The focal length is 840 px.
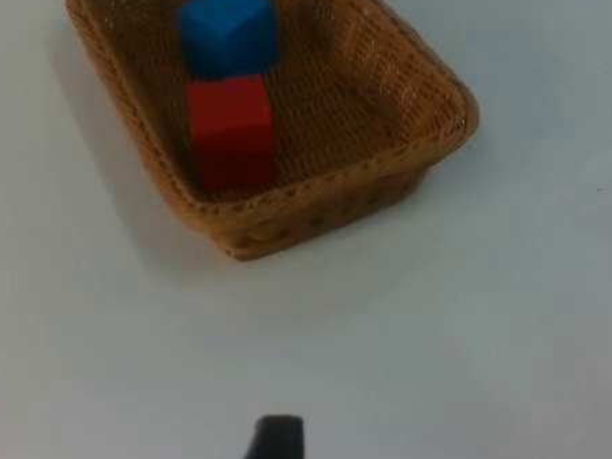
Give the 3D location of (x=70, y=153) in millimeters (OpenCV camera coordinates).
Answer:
(-165, -53, 582)

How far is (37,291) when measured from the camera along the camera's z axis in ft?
1.649

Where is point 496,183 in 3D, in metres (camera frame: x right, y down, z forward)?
(0.124, -0.030, 0.554)

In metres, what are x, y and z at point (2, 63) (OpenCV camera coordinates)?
(-0.238, -0.130, 0.652)

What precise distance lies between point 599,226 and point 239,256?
0.731 ft

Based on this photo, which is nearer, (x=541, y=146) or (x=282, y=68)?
(x=541, y=146)

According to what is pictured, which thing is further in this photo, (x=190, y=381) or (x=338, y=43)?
(x=338, y=43)

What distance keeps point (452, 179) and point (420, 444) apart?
0.638 feet

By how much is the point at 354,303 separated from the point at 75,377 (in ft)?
0.539

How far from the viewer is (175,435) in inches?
17.23

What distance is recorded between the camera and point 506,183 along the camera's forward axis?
0.554 meters

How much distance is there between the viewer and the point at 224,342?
18.76 inches

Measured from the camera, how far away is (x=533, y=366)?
46.2cm

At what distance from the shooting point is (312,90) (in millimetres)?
603

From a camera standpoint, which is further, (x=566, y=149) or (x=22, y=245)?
(x=566, y=149)

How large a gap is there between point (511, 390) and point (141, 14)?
15.70 inches

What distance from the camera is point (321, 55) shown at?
0.629 meters

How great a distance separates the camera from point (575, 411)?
44.4cm

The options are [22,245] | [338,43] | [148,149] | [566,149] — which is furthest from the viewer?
[338,43]

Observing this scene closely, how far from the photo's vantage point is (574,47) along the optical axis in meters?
0.647

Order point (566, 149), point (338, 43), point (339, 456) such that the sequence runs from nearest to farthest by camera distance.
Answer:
point (339, 456)
point (566, 149)
point (338, 43)

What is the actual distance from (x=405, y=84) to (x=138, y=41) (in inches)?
8.68

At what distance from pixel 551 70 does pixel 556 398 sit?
10.95 inches
